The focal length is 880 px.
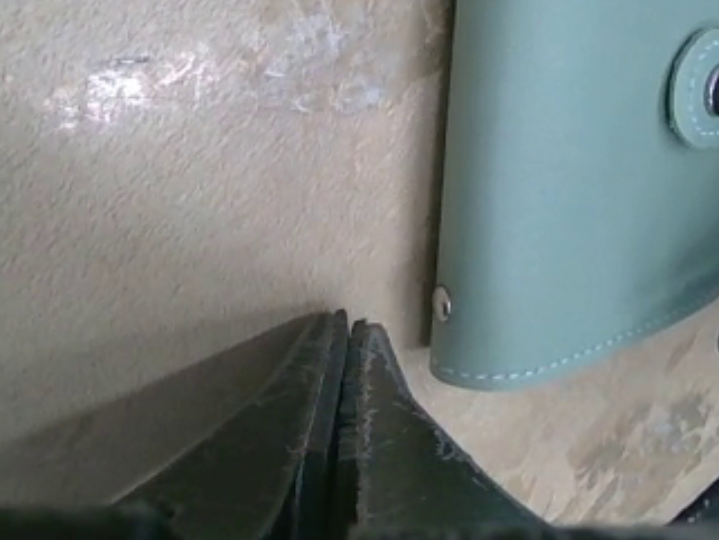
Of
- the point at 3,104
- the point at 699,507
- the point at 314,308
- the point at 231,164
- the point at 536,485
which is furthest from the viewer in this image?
the point at 699,507

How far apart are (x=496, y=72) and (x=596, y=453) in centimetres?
12.7

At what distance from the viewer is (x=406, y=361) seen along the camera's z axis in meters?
0.169

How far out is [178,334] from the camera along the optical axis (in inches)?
5.31

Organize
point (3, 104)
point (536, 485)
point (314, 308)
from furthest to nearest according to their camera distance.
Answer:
point (536, 485) → point (314, 308) → point (3, 104)

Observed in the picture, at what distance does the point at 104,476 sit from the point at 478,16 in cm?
9.1

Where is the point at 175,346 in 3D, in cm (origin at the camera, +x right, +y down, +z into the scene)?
(-2.8, 1.1, 13.5)

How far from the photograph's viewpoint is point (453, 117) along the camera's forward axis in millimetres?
144

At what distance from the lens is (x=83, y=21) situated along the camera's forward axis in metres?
0.107

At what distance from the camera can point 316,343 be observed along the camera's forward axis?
130 millimetres

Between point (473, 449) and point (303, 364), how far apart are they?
84mm

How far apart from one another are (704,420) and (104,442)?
18.9cm

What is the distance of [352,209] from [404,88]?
0.022 m

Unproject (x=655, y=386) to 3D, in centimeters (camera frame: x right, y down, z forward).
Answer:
(7.9, 3.1, 23.3)

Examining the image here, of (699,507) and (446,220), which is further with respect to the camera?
(699,507)

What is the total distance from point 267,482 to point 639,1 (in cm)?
10.0

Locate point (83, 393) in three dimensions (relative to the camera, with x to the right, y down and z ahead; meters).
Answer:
(-0.040, 0.017, 0.129)

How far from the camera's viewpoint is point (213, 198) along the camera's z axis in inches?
5.07

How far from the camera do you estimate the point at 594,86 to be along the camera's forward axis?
0.460 feet

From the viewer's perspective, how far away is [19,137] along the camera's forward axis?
109mm

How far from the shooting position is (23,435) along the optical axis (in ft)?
0.414

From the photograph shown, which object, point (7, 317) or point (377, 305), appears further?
point (377, 305)

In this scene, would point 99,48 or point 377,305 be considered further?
point 377,305
